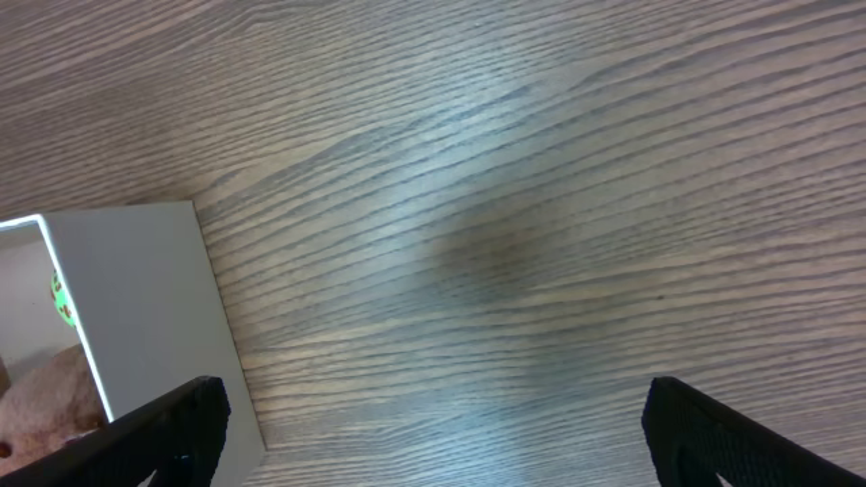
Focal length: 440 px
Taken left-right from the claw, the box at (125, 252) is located 15.8 cm to the left.
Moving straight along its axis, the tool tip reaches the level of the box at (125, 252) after 13.0 cm.
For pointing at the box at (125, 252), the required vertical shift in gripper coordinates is down.
